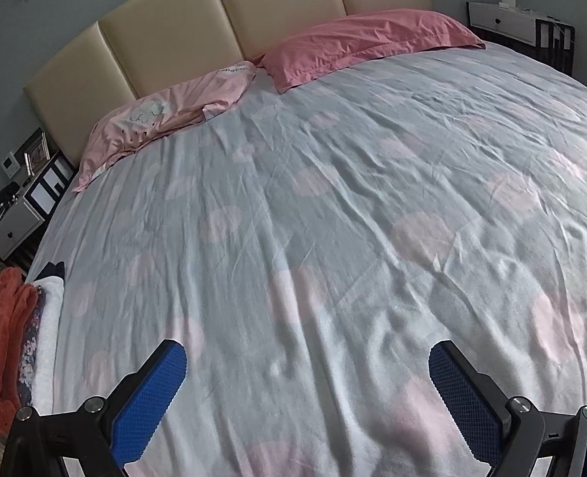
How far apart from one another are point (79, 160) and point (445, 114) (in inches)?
55.87

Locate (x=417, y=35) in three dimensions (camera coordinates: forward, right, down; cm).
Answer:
(70.4, 38.2, -65.7)

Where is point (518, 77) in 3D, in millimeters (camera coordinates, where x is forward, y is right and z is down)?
(496, 566, -432)

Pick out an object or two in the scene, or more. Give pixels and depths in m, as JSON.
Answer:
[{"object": "bed", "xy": [307, 219], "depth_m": 0.365}, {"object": "dark pink pillow", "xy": [368, 40], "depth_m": 0.720}]

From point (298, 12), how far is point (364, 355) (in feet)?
3.96

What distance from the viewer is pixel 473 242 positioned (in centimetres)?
26.7

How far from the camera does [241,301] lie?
311mm

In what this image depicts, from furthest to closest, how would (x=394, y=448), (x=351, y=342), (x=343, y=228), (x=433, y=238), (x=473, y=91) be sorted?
(x=473, y=91) → (x=343, y=228) → (x=433, y=238) → (x=351, y=342) → (x=394, y=448)

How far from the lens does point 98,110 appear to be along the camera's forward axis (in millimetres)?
942

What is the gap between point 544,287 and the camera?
202 millimetres

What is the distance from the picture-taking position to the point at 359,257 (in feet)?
0.99

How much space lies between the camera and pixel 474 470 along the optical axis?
0.434ft

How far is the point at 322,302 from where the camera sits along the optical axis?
0.922 feet

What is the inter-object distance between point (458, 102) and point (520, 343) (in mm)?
468

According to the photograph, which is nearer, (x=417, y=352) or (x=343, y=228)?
(x=417, y=352)

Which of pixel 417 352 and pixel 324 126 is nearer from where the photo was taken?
pixel 417 352

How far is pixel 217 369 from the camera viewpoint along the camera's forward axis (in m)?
0.26

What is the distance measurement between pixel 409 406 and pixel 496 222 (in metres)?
0.22
